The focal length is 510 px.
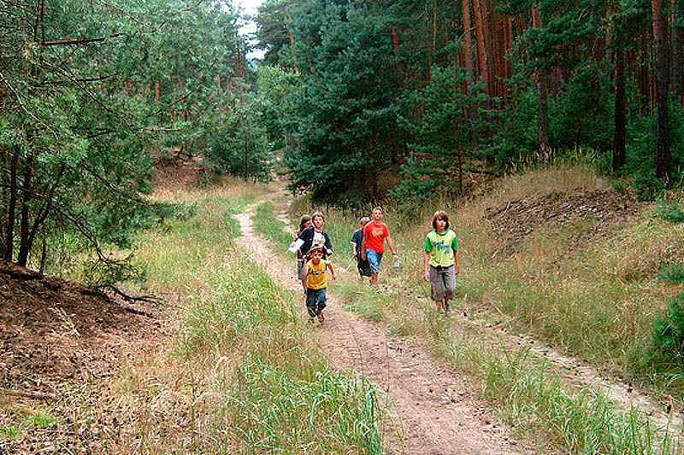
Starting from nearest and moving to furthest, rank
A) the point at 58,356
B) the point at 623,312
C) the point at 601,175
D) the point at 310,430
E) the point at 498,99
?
the point at 310,430, the point at 58,356, the point at 623,312, the point at 601,175, the point at 498,99

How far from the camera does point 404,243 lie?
13.6 metres

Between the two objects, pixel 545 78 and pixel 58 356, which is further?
pixel 545 78

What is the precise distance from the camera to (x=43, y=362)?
5.05 metres

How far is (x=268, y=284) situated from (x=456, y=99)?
9.18 metres

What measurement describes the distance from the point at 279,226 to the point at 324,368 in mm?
15177

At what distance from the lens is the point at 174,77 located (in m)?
8.52

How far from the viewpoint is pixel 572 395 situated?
494 cm

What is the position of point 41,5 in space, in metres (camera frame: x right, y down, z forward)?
(-3.64, -2.69, 6.16)

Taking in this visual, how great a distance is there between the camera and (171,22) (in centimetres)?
709

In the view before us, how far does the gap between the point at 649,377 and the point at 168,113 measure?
7.01 metres

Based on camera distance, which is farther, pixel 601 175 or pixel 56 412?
pixel 601 175

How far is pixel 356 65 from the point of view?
18797mm

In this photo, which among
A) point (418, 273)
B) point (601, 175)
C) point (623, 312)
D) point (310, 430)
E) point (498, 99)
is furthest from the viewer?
point (498, 99)

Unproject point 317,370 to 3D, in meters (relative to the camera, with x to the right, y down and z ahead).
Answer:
(-0.25, 1.46, 5.16)

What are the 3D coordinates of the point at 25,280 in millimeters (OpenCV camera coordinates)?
(-4053, 678, 6512)

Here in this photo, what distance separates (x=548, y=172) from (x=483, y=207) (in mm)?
1931

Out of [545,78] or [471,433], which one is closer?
[471,433]

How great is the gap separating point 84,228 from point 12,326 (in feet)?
6.55

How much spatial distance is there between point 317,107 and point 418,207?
7.04 meters

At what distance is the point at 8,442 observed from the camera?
145 inches

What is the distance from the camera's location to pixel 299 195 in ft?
105

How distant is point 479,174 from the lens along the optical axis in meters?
17.0
